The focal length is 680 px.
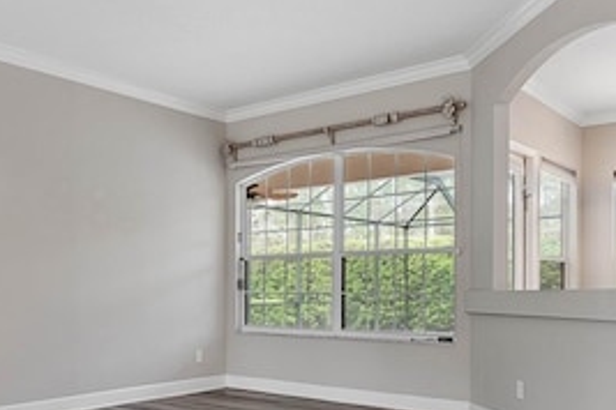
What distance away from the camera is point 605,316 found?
152 inches

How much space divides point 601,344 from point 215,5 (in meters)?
3.13

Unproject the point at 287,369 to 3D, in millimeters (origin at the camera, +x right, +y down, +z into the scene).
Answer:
(-227, 1659, 6651)

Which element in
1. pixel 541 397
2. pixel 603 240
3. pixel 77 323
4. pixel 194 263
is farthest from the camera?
pixel 603 240

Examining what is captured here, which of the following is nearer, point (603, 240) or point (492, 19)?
point (492, 19)

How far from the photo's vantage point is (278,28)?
16.6ft

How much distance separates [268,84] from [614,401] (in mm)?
3942

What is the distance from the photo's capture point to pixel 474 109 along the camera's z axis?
5.77 m

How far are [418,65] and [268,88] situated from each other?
1.39m

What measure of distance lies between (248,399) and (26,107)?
129 inches

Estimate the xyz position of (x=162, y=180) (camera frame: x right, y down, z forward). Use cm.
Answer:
(-143, -23, 649)

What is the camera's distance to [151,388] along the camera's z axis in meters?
6.11

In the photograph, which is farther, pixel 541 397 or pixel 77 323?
pixel 77 323

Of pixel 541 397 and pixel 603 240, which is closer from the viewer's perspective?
pixel 541 397

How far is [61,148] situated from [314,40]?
2234mm

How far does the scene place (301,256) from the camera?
6.83 metres

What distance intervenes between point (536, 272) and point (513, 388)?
240cm

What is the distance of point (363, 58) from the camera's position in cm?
581

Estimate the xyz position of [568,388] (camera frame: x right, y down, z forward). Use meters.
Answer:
(1.54, 1.12, 4.24)

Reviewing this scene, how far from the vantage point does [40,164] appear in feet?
17.5

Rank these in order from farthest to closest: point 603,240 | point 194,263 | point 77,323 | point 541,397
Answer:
point 603,240
point 194,263
point 77,323
point 541,397

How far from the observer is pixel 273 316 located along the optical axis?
22.8 feet

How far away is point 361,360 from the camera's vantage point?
6.17m
